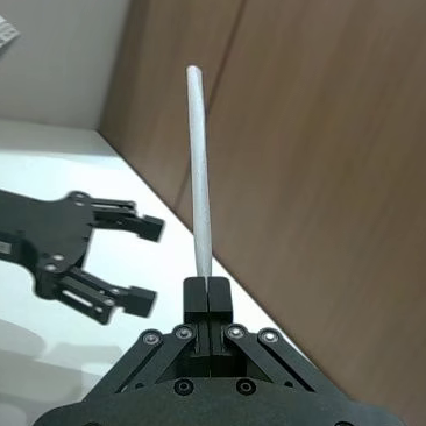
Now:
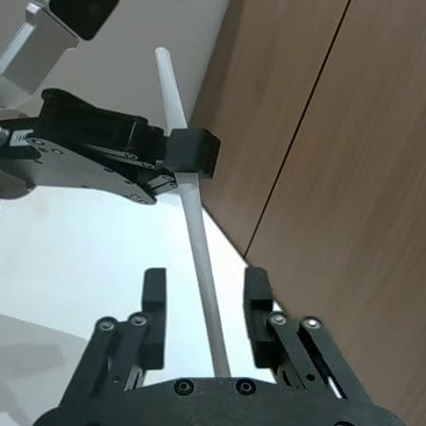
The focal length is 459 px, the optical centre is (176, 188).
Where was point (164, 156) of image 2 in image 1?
moved
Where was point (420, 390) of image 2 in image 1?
[304, 278]
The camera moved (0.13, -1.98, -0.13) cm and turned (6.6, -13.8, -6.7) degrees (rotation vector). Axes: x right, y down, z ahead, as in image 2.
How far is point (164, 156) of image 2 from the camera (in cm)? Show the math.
Match in image 1: it moved, so can't triangulate
Depth ≈ 20.8 cm
